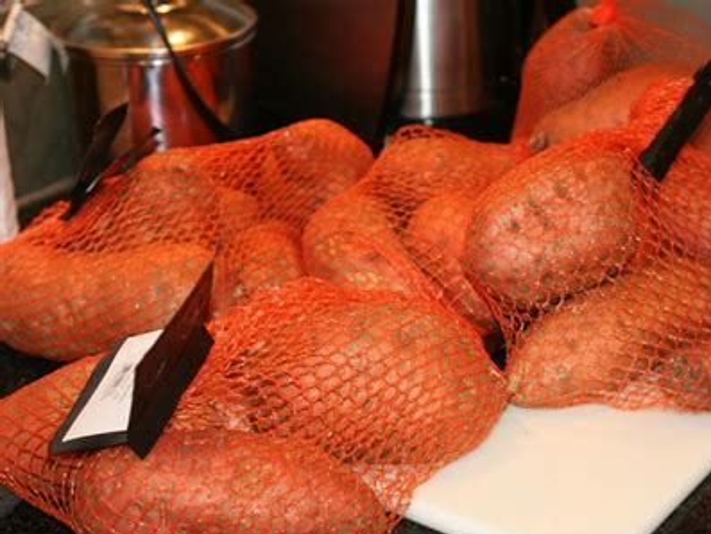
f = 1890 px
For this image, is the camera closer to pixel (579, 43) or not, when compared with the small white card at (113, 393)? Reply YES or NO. NO
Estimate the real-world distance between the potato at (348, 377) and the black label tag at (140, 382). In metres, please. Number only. 0.112
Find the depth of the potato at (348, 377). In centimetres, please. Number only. 93.4
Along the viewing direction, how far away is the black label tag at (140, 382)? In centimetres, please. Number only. 87.3
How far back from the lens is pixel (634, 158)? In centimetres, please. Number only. 102.6
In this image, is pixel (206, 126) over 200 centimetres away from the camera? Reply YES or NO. NO
